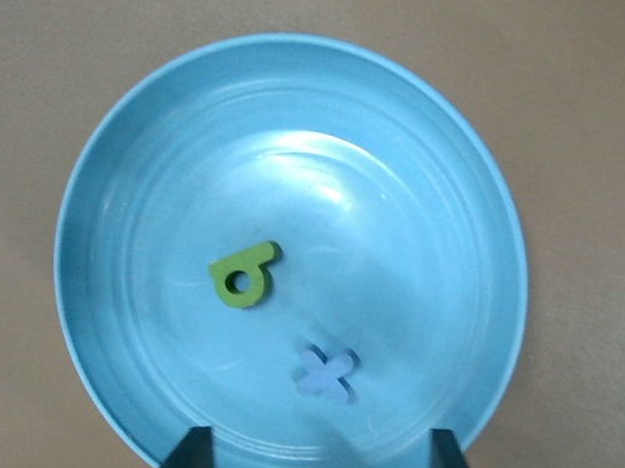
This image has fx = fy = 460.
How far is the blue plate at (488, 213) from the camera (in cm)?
19.2
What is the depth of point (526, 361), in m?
0.20
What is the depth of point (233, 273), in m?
0.20
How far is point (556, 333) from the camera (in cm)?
19.8
